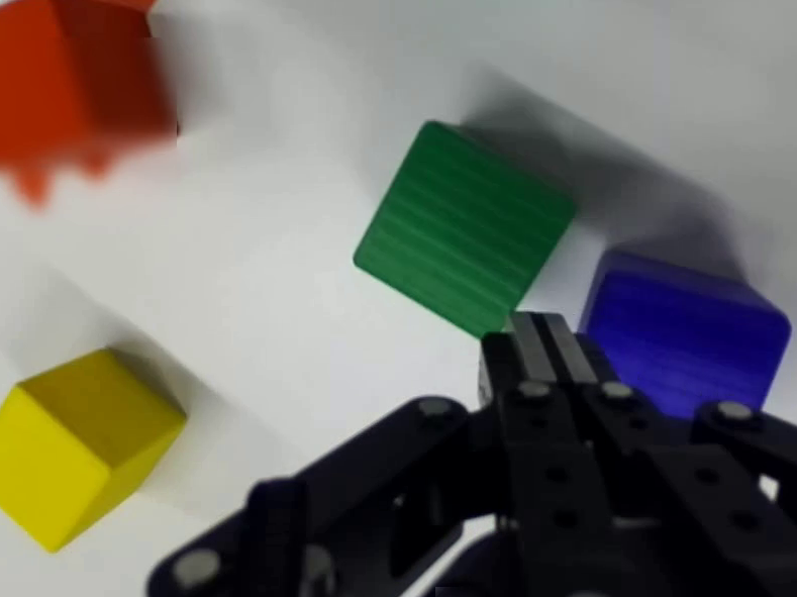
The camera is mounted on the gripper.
Q: Could you tell me the width of the green cube seen at (466, 228)?
A: roughly 5 cm
Q: I'd like the distance from the camera to the green cube seen at (466, 228).
A: roughly 20 cm
Q: how far away is the blue cube seen at (685, 335) from the camera in this shot
A: roughly 19 cm
Q: Length of the straight line joining the blue cube seen at (685, 335) and the green cube seen at (466, 228)?
A: roughly 7 cm
